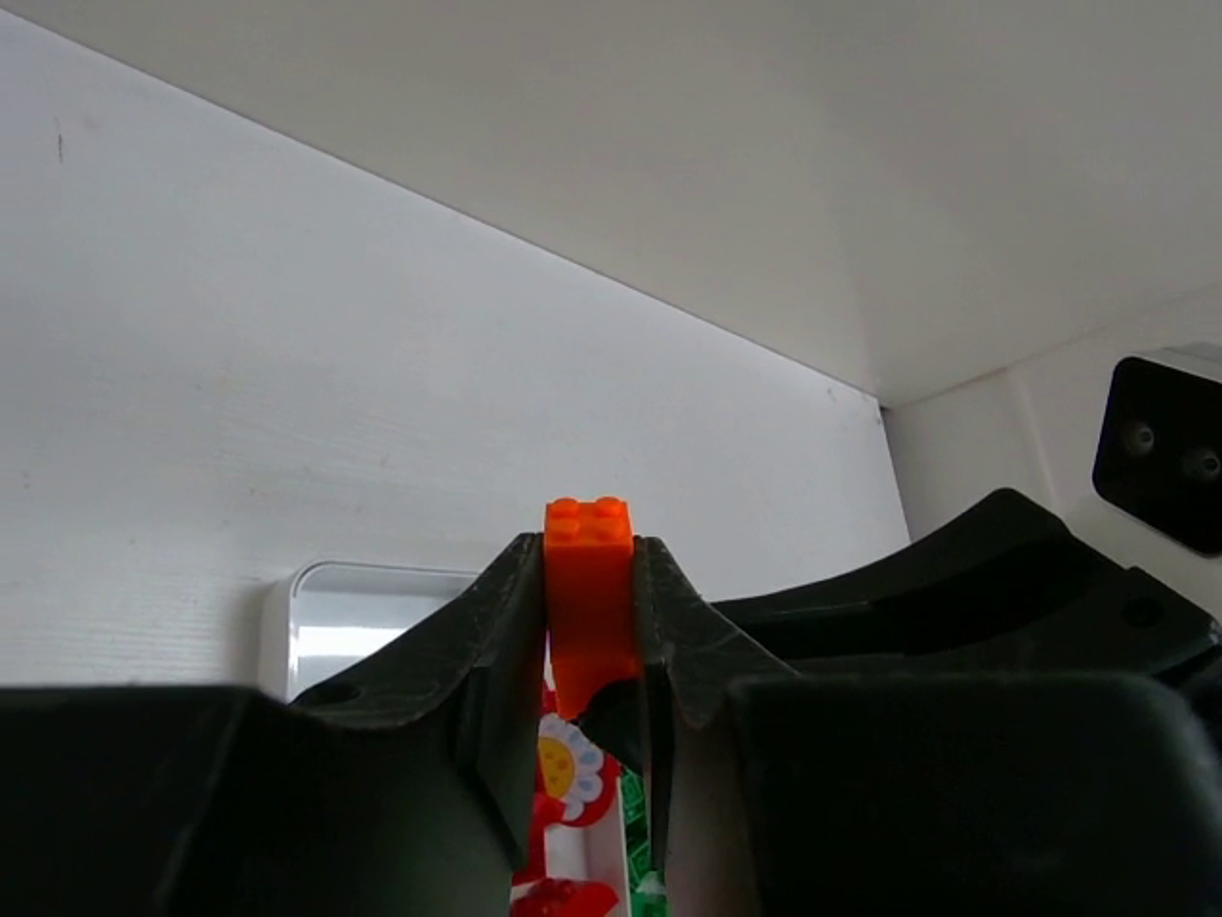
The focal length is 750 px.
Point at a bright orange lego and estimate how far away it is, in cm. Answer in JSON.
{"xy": [587, 535], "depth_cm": 13.4}
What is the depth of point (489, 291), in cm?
52.2
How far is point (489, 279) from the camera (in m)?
0.525
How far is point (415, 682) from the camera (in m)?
0.077
